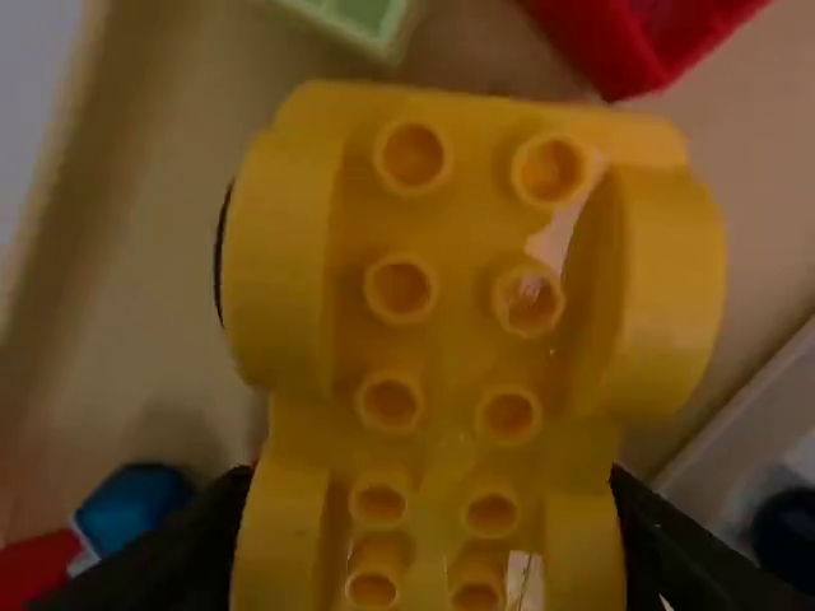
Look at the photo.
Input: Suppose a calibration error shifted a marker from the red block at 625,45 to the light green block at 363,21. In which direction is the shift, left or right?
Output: Left.
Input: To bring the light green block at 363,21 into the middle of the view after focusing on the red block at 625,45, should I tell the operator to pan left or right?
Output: Left.
